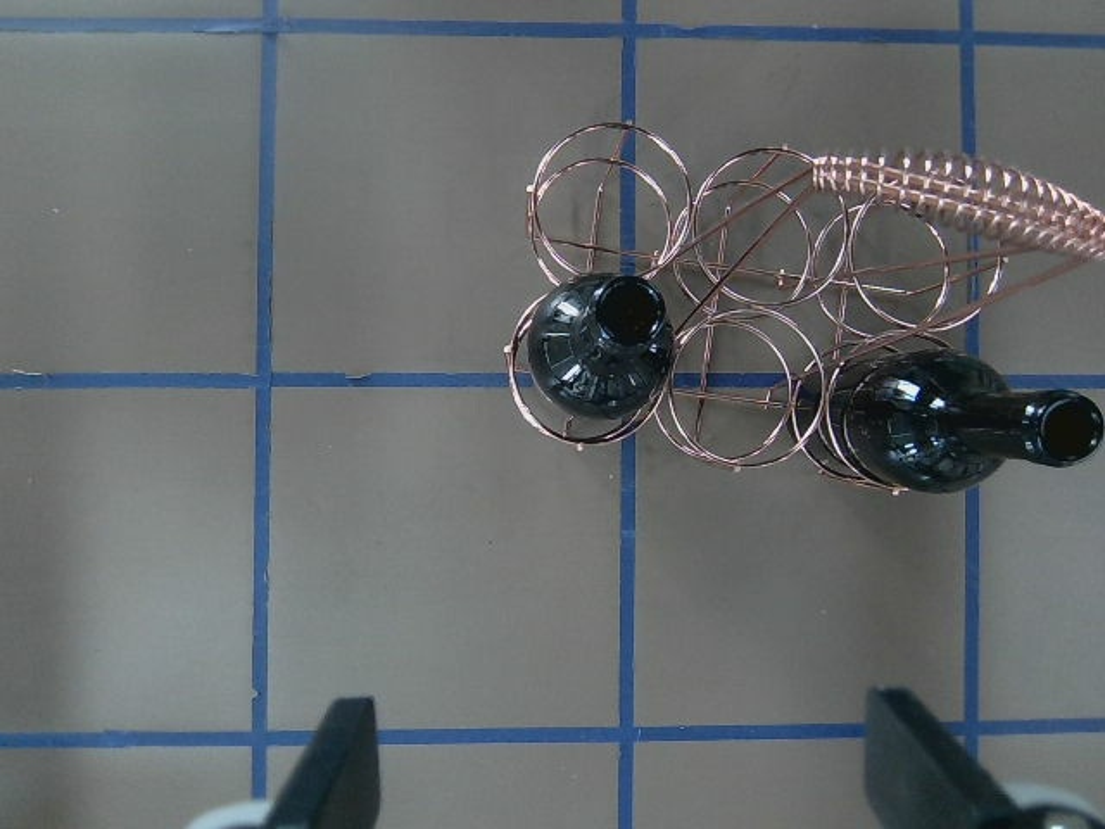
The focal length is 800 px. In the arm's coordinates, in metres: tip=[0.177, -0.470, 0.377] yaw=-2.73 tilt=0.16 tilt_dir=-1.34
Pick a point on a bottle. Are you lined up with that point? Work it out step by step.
Bottle: pixel (599, 335)
Where the gripper would land: (561, 536)
Gap right in the image ≈ 0.009 m
Gap up in the image ≈ 0.094 m
Image right, in the arm's axes = (cos(yaw), sin(yaw)) = (cos(-2.73), sin(-2.73)) = (-0.916, -0.400)
Image up, in the arm's axes = (-sin(yaw), cos(yaw)) = (0.400, -0.916)
Move = gap right × image right + gap up × image up = 0.009 × (-0.916, -0.400) + 0.094 × (0.400, -0.916) = (0.029, -0.090) m
New position = tip + move = (0.177, -0.470) + (0.029, -0.090) = (0.206, -0.560) m
Length of the move = √(0.029² + (-0.090)²) = 0.095 m
Lined up (within 0.02 m)? 0.095 ≥ 0.02, so no
